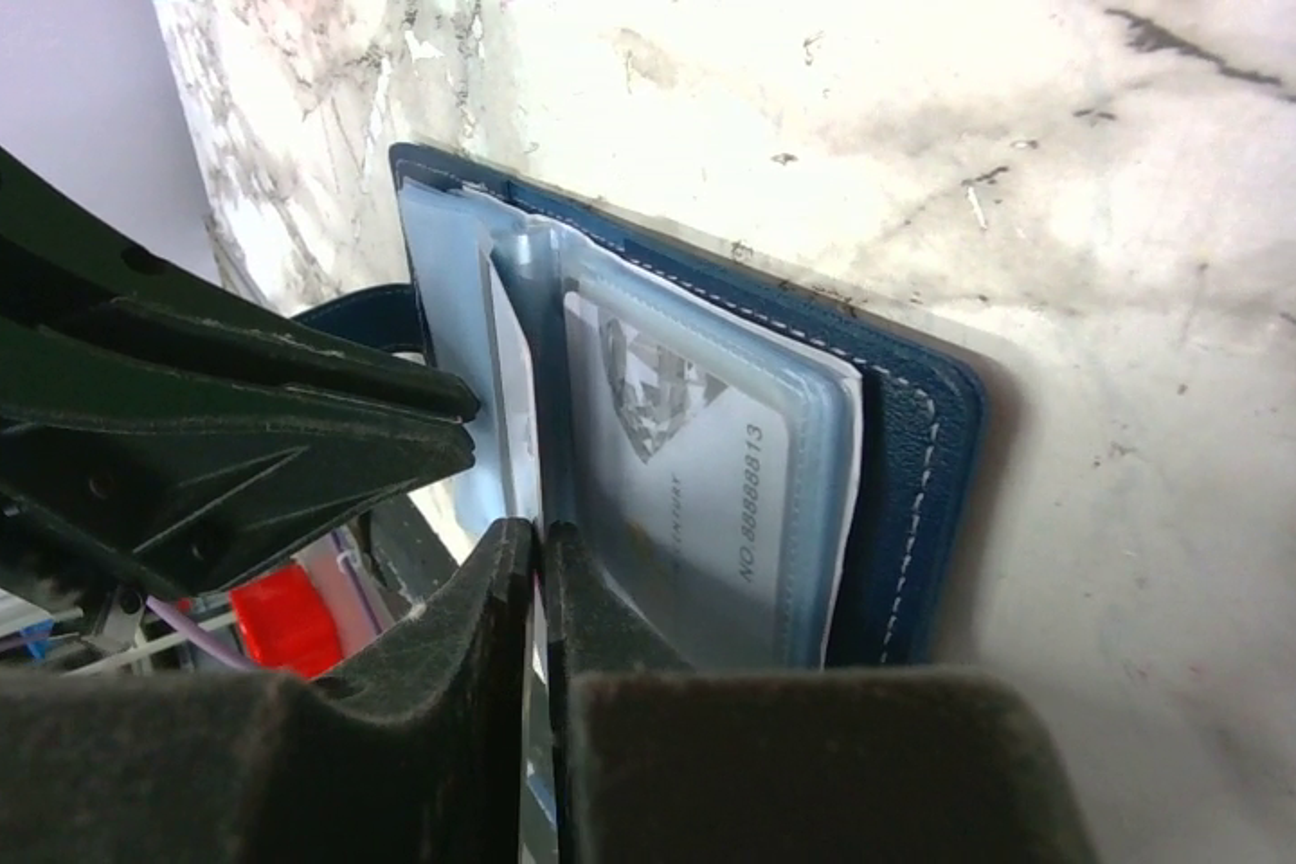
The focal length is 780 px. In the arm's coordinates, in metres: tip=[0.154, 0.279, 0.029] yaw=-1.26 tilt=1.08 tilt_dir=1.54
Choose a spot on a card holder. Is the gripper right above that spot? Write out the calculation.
Card holder: pixel (926, 404)
Spot straight below the gripper: (622, 505)
Offset right in the image ≈ 0.062 m
Offset up in the image ≈ 0.057 m
Image right, in the arm's axes = (cos(yaw), sin(yaw)) = (cos(-1.26), sin(-1.26)) = (0.306, -0.952)
Image up, in the arm's axes = (-sin(yaw), cos(yaw)) = (0.952, 0.306)
Move = offset right × image right + offset up × image up = 0.062 × (0.306, -0.952) + 0.057 × (0.952, 0.306) = (0.073, -0.042) m
Target = tip + move = (0.154, 0.279) + (0.073, -0.042) = (0.227, 0.237) m
Distance to move = √(0.073² + (-0.042)²) = 0.084 m
Lined up (within 0.02 m)? 0.084 ≥ 0.02, so no
